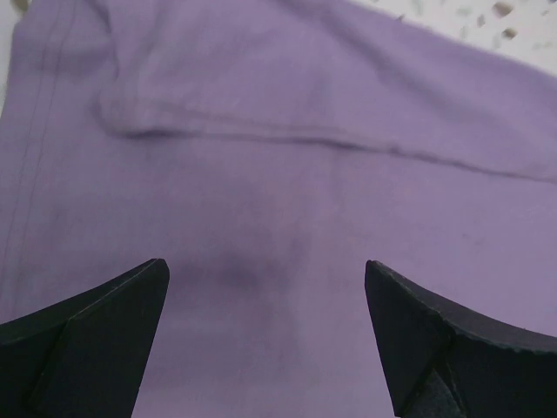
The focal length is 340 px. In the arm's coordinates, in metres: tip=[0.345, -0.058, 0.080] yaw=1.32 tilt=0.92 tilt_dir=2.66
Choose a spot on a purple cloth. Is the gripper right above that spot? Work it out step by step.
Purple cloth: at (267, 145)
Spot straight below the gripper: (237, 255)
Error right in the image ≈ 0.018 m
Error up in the image ≈ 0.071 m
Image right, in the arm's axes = (cos(yaw), sin(yaw)) = (cos(1.32), sin(1.32)) = (0.248, 0.969)
Image up, in the arm's axes = (-sin(yaw), cos(yaw)) = (-0.969, 0.248)
Move = error right × image right + error up × image up = 0.018 × (0.248, 0.969) + 0.071 × (-0.969, 0.248) = (-0.064, 0.035) m
New position = tip + move = (0.345, -0.058) + (-0.064, 0.035) = (0.281, -0.023) m
Length of the move = √((-0.064)² + 0.035²) = 0.073 m
Lined up (within 0.02 m)? 0.073 ≥ 0.02, so no
